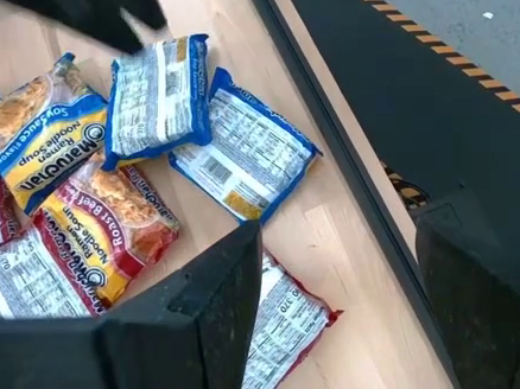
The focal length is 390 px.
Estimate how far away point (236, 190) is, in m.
0.36
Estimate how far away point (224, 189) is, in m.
0.36
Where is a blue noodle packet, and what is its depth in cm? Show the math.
Pixel: (248, 169)
Opposite edges: (205, 190), (271, 109)
Apparent span = sqrt((271 - 205)^2 + (190 - 109)^2) = 104 px
Real span: about 10.0 cm
Distance from the camera = focal length * real span / apparent span = 390 * 10.0 / 104 = 37.5 cm
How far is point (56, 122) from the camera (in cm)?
38.1
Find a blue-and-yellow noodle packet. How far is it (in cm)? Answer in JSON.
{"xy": [37, 133], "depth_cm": 37.9}
